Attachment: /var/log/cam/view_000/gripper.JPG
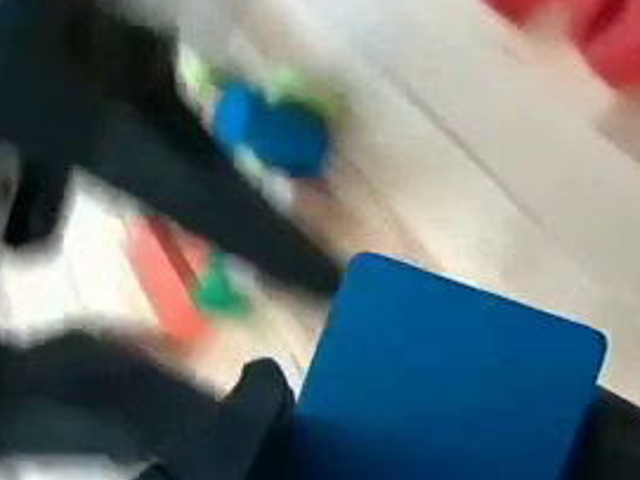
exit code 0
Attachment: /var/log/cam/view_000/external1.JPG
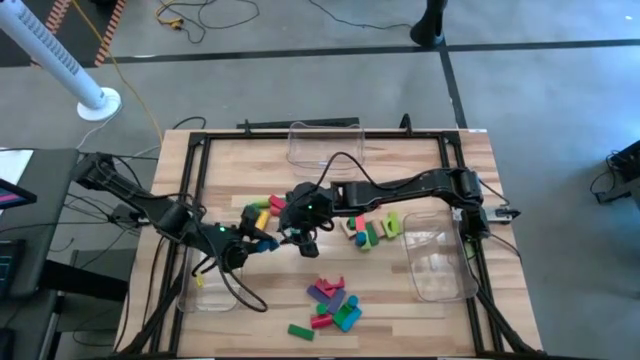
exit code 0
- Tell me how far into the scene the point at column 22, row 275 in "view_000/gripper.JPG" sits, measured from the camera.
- 64.3 cm
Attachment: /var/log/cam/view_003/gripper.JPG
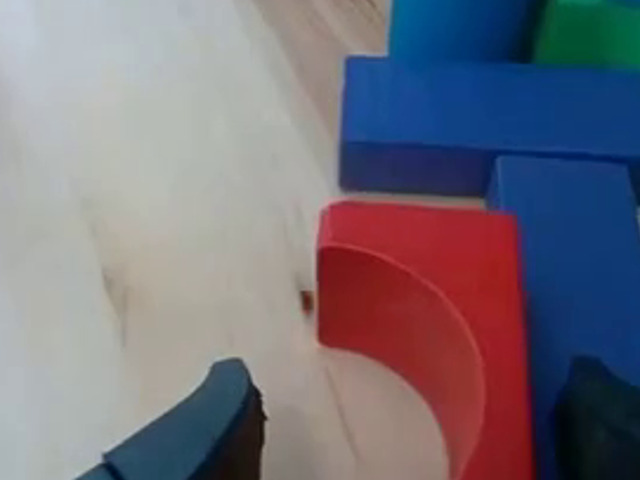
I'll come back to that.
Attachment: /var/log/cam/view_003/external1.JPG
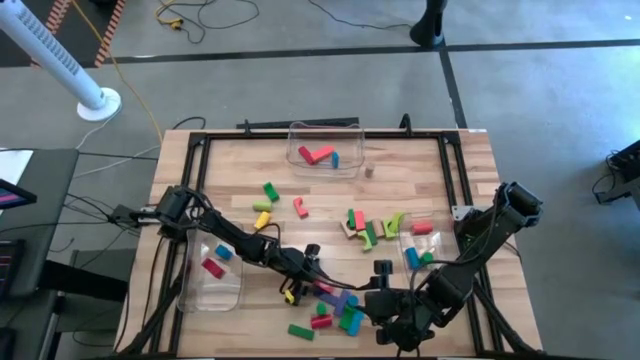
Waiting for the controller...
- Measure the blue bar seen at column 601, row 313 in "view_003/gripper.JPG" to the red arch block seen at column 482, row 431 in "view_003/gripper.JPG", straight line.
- 3.1 cm
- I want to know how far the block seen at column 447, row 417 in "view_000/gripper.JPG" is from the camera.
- 8.1 cm
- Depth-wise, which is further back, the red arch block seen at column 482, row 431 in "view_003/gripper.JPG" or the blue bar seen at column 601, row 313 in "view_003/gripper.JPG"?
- the blue bar
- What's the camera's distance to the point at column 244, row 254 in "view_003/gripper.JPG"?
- 12.1 cm
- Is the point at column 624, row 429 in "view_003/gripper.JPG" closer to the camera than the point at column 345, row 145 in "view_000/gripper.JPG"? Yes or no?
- yes
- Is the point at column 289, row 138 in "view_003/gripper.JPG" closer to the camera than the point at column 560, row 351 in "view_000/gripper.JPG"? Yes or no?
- no
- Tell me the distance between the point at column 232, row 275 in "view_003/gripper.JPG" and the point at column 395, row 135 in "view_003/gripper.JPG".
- 3.5 cm
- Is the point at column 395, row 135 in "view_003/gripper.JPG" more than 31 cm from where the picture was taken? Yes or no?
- no
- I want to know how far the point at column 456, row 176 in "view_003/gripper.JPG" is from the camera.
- 13.0 cm
